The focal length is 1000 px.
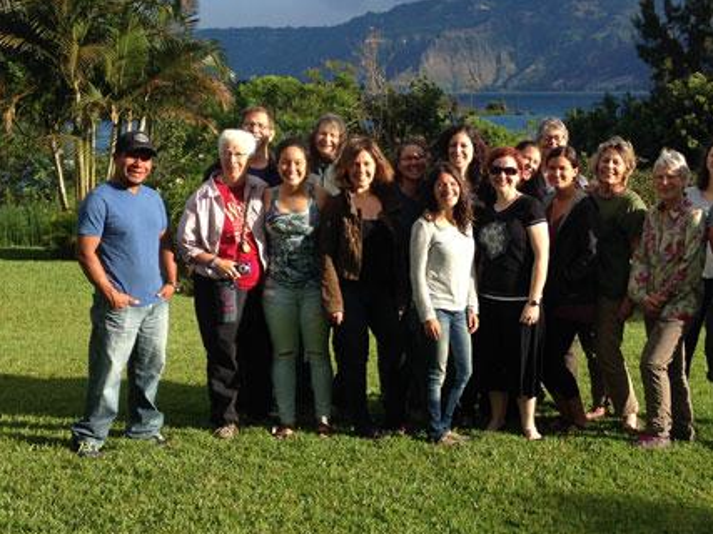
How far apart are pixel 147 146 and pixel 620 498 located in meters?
3.03

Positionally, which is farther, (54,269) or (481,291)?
(54,269)

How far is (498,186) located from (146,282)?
79.1 inches

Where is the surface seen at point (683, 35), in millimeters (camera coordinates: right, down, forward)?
(13364, -9461, 39539)

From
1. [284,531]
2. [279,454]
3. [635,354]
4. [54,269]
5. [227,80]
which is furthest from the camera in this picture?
[227,80]

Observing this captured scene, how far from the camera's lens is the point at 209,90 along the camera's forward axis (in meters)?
21.1

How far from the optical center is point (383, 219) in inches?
225

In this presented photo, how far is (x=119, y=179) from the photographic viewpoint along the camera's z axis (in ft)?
17.7

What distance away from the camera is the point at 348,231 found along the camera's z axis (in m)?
5.60

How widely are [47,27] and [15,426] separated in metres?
15.4

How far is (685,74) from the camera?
3856 cm

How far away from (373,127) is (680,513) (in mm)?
21511

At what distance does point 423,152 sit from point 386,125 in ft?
65.0

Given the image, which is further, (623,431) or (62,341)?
(62,341)

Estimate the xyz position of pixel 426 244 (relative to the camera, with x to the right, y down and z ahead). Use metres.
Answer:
(0.39, -0.12, 5.47)

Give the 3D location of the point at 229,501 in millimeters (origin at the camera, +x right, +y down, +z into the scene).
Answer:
(-585, 1093, 4734)

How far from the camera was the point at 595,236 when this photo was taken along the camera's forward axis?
576 cm

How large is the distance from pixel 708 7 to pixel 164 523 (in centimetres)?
3891

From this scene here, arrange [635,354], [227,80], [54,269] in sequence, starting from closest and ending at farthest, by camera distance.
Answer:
[635,354]
[54,269]
[227,80]

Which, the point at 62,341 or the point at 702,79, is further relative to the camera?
the point at 702,79

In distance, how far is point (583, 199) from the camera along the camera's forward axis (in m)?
5.78

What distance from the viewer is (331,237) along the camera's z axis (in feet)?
18.5

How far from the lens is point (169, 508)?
464 centimetres
